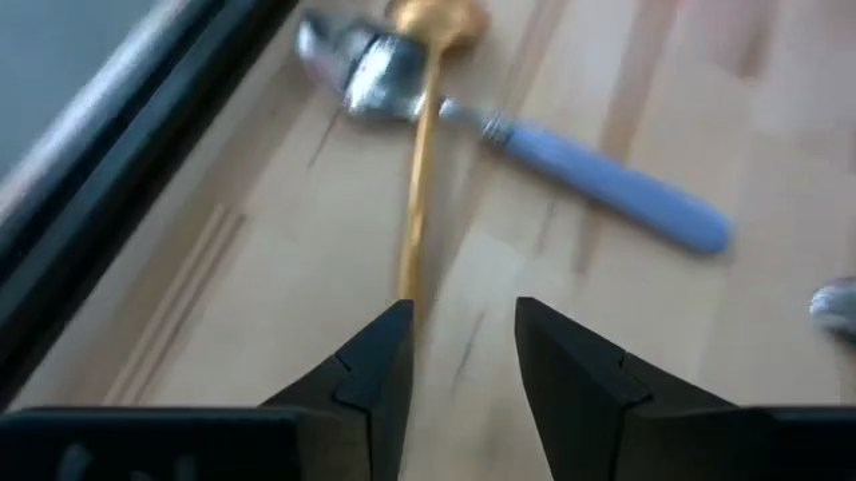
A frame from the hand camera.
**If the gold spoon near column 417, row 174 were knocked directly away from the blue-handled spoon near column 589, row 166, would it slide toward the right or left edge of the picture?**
Left.

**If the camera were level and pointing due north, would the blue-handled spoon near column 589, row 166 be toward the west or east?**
East.

